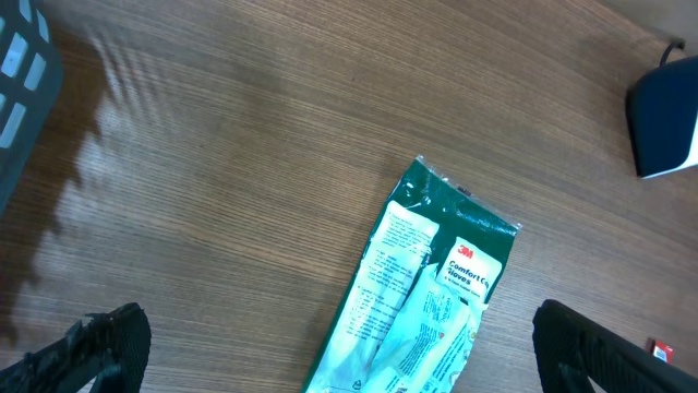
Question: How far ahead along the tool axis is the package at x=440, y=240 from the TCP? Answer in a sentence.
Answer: The forward distance from the fingertips along the tool axis to the package at x=440, y=240 is 7.6 in.

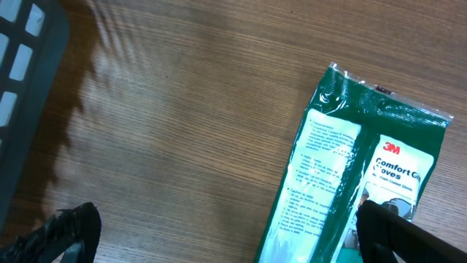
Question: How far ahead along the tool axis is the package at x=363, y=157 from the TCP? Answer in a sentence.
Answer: The forward distance from the fingertips along the tool axis to the package at x=363, y=157 is 4.6 in.

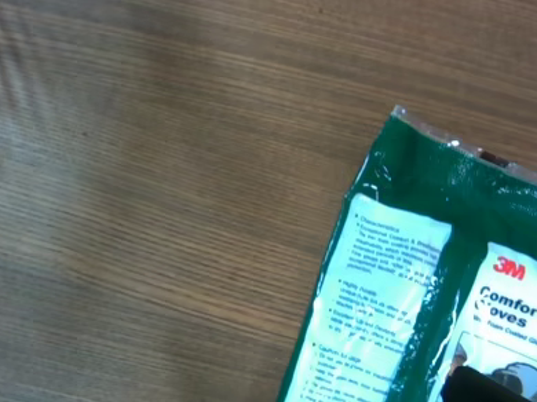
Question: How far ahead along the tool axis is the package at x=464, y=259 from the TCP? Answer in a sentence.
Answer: The forward distance from the fingertips along the tool axis to the package at x=464, y=259 is 4.9 in.

